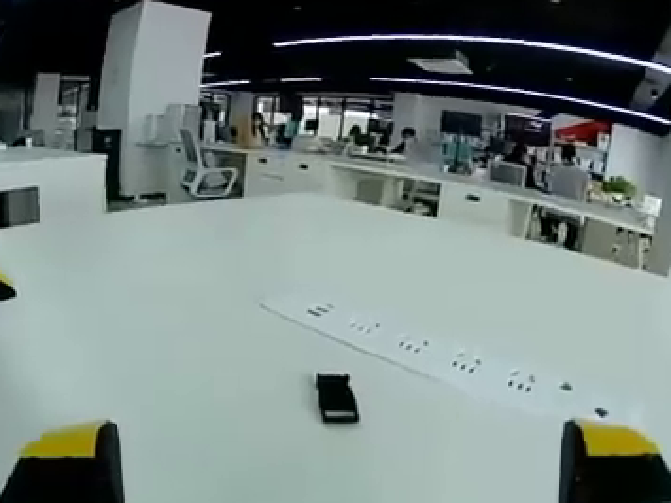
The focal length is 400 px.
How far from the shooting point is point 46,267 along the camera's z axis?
338 mm

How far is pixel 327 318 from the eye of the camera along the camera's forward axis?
312 mm

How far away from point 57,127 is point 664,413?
6.365 metres

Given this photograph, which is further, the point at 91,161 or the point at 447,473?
the point at 91,161

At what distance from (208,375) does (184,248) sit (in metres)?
0.265

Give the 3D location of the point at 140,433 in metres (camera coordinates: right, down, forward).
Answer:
(-0.095, 0.088, 0.162)

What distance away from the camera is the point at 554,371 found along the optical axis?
9.90 inches

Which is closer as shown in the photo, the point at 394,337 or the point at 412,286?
the point at 394,337

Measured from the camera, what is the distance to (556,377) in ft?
0.796

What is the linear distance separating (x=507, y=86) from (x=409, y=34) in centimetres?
167.6

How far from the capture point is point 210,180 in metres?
3.193

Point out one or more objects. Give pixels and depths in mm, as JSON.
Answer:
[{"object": "buckle", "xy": [337, 398], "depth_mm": 205}, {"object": "power strip", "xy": [441, 354], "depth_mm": 272}]

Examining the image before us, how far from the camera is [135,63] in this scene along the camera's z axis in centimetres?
387.4

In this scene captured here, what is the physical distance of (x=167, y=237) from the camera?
1.600 ft

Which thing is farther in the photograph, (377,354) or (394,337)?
(394,337)

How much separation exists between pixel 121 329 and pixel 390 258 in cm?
33.4

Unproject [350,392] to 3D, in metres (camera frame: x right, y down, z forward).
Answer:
(0.008, 0.078, 0.209)

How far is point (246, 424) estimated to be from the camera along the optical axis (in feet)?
0.601
